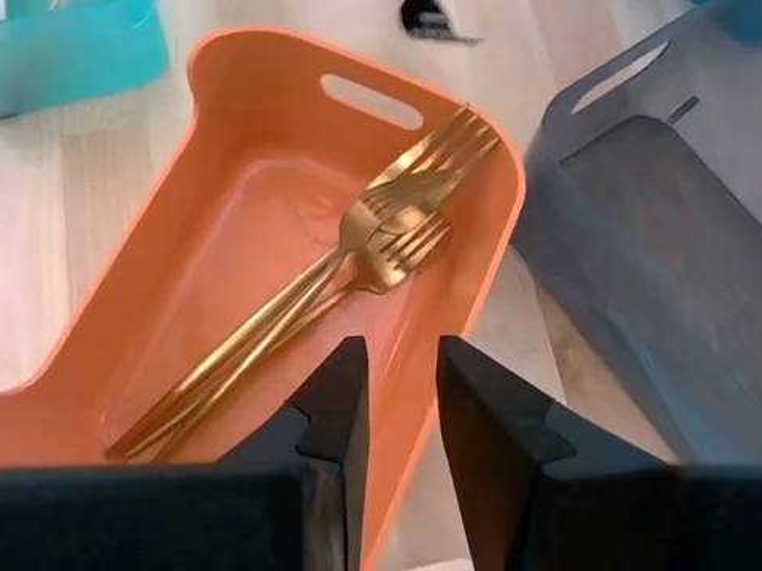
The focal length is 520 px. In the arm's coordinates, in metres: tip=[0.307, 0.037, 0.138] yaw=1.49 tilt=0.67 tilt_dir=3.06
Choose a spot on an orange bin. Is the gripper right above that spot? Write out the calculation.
Orange bin: pixel (281, 156)
Where the gripper would land: (370, 414)
Gap right in the image: about -0.047 m
Gap up in the image: about 0.133 m
Image right, in the arm's axes = (cos(yaw), sin(yaw)) = (cos(1.49), sin(1.49)) = (0.081, 0.997)
Image up, in the arm's axes = (-sin(yaw), cos(yaw)) = (-0.997, 0.081)
Move = gap right * image right + gap up * image up = -0.047 * (0.081, 0.997) + 0.133 * (-0.997, 0.081) = (-0.136, -0.036) m
New position = tip + move = (0.307, 0.037) + (-0.136, -0.036) = (0.171, 0.001) m
Length of the move = sqrt((-0.136)^2 + (-0.036)^2) = 0.141 m
Lined up (within 0.02 m)? 0.141 >= 0.02, so no
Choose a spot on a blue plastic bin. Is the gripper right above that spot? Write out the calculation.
Blue plastic bin: pixel (50, 57)
Where the gripper would land: (370, 414)
Gap right in the image: about -0.156 m
Gap up in the image: about 0.163 m
Image right, in the arm's axes = (cos(yaw), sin(yaw)) = (cos(1.49), sin(1.49)) = (0.081, 0.997)
Image up, in the arm's axes = (-sin(yaw), cos(yaw)) = (-0.997, 0.081)
Move = gap right * image right + gap up * image up = -0.156 * (0.081, 0.997) + 0.163 * (-0.997, 0.081) = (-0.175, -0.142) m
New position = tip + move = (0.307, 0.037) + (-0.175, -0.142) = (0.132, -0.105) m
Length of the move = sqrt((-0.175)^2 + (-0.142)^2) = 0.225 m
Lined up (within 0.02 m)? 0.225 >= 0.02, so no
